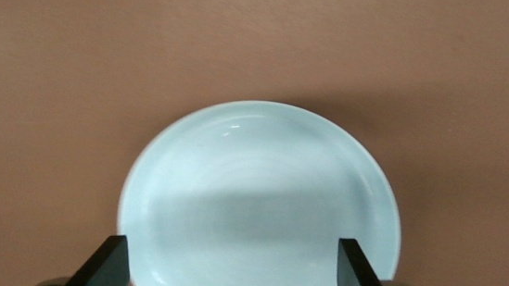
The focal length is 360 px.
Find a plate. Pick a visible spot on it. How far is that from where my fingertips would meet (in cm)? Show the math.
Where the fingertips would meet: pixel (236, 247), depth ~ 16.4 cm
Plate: pixel (258, 213), depth ~ 24.6 cm
Ahead = object depth - fingertip depth = 24.6 - 16.4 = 8.2 cm
Right of the fingertips ~ 0.9 cm
Down from the fingertips ~ 0.6 cm
Straight-line distance = sqrt(ahead**2 + right**2 + down**2) = sqrt(8.2**2 + 0.9**2 + 0.6**2) = 8.3 cm
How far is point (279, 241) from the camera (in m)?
0.247
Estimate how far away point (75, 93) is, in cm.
24.7
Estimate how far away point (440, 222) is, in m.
0.239
